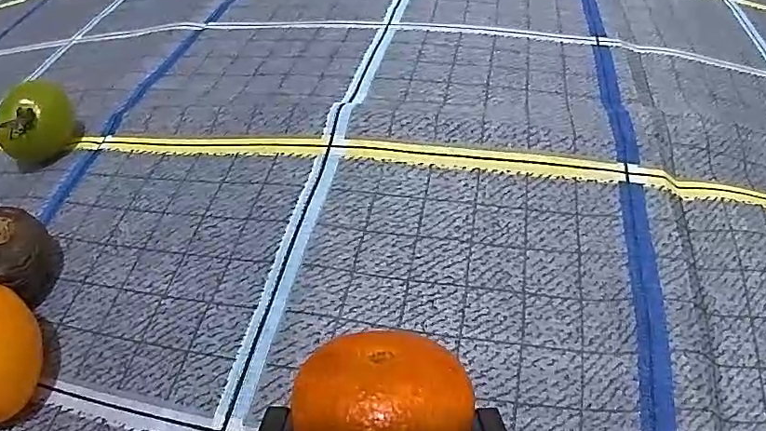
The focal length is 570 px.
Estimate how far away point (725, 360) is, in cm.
13.5
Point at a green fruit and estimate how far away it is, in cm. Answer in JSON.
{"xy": [34, 116], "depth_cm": 19.9}
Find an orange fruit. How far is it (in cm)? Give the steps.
Pixel: (381, 402)
Edge pixels: (291, 414), (474, 414)
Size in the image = 474 - 291 = 183 px
Physical size ≈ 3.5 cm
Distance = focal length * physical size / size in the image = 570 * 3.5 / 183 = 10.9 cm
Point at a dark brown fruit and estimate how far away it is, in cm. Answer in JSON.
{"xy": [8, 247], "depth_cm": 15.5}
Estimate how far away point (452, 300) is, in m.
0.156
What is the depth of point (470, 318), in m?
0.151
